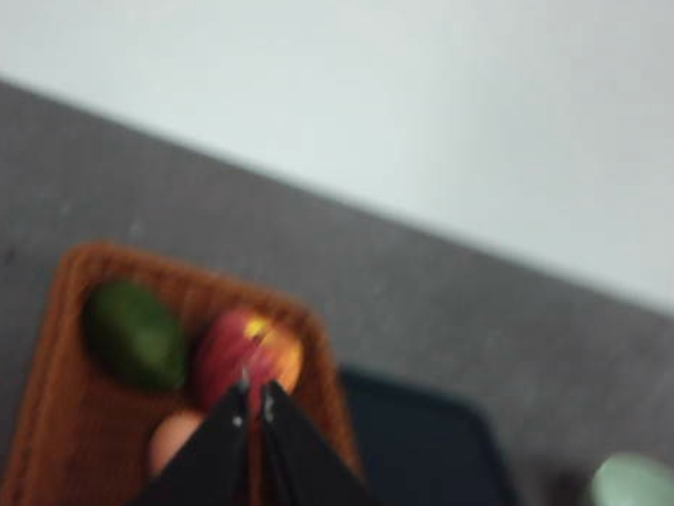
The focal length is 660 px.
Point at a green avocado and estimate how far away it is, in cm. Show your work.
Position in the image: (133, 332)
Edges: (92, 293), (183, 384)
Apparent size = √((183 − 92)² + (384 − 293)²) = 129 px
True size ≈ 8.4 cm
Depth = focal length × true size / apparent size = 660 × 8.4 / 129 = 43.0 cm
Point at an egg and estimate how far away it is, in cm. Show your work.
Position in the image: (179, 420)
Edges: (148, 463), (190, 411)
Apparent size = √((190 − 148)² + (463 − 411)²) = 67 px
True size ≈ 3.9 cm
Depth = focal length × true size / apparent size = 660 × 3.9 / 67 = 38.4 cm
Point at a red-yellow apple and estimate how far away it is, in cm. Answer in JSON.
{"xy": [240, 340], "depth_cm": 42.3}
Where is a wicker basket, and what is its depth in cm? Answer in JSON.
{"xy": [75, 470], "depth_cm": 38.6}
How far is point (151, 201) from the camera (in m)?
0.652
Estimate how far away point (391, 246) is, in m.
0.804
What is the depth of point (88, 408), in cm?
41.9
